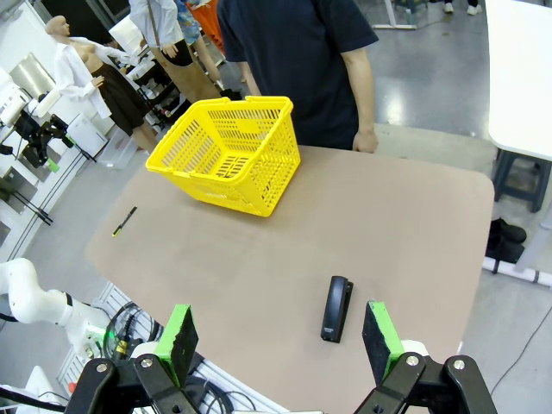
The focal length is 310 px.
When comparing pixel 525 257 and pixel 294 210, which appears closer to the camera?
pixel 294 210

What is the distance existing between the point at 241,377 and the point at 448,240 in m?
0.486

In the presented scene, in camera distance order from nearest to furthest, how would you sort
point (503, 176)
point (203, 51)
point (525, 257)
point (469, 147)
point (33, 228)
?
point (525, 257)
point (503, 176)
point (469, 147)
point (203, 51)
point (33, 228)

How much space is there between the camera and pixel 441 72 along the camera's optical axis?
84.78 inches

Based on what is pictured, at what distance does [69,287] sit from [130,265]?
223.1 cm

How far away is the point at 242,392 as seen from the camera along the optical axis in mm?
681

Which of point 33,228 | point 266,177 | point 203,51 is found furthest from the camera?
point 33,228

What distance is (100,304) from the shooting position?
1036 millimetres

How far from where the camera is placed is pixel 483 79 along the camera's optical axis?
1939mm

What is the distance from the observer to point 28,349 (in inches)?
88.28

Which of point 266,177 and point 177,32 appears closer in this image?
point 266,177

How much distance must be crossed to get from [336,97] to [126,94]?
1.930m

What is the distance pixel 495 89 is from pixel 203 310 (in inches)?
39.74

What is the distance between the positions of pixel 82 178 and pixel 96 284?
79.32 inches

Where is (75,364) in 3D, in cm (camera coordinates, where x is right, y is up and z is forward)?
(-76.2, -56.2, 92.4)

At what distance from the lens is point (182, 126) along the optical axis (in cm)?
83.2

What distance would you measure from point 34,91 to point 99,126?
3.769 feet

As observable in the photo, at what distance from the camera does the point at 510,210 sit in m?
1.315

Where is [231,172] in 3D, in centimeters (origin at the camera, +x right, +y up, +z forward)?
(-13.0, 13.0, 90.3)

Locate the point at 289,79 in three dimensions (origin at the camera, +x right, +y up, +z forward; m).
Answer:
(0.038, 0.389, 0.835)

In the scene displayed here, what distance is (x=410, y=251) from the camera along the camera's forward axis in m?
0.569

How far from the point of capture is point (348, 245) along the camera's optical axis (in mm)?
632
